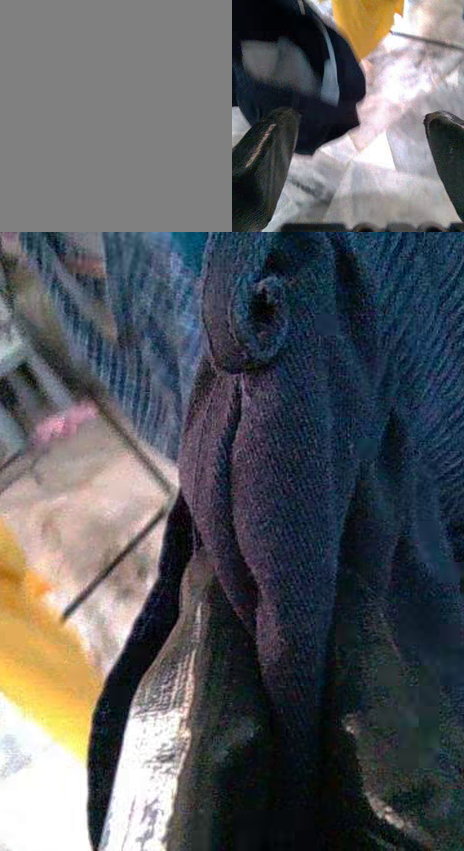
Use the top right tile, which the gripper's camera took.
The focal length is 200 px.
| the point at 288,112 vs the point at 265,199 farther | The point at 288,112. |
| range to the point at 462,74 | 94.9 cm. |
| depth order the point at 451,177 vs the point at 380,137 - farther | The point at 380,137. |
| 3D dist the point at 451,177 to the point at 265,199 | 6.8 cm. |
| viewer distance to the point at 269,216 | 7.0 cm. |
